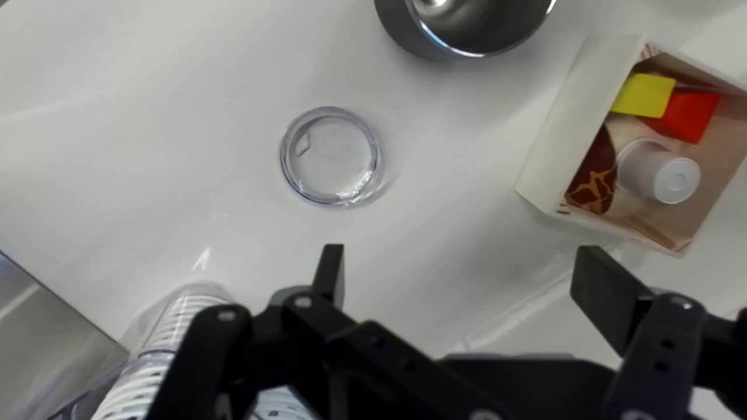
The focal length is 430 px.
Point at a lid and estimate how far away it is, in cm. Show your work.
Pixel: (330, 150)
Edges: (279, 156), (380, 156)
Apparent size = 380 - 279 = 101 px
True size ~ 7.8 cm
Depth = focal length * true size / apparent size = 430 * 7.8 / 101 = 33.2 cm
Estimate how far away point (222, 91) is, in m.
0.307
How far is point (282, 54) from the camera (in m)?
0.303
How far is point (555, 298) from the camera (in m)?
0.417
